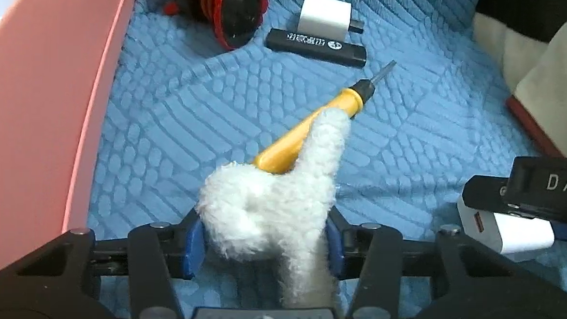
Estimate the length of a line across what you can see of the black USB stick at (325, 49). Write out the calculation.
True size ≈ 8.4 cm
Edges: (266, 37), (366, 58)
Size in pixels = √((366 - 266)² + (58 - 37)²) = 102 px
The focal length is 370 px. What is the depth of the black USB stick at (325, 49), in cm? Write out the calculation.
Distance from the camera = focal length · true size / size in pixels = 370 · 8.4 / 102 = 30.5 cm
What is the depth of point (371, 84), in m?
0.260
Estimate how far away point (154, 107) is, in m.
0.239
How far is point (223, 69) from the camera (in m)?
0.273
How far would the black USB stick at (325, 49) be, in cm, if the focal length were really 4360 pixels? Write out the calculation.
Distance from the camera = focal length · true size / size in pixels = 4360 · 8.4 / 102 = 359.1 cm
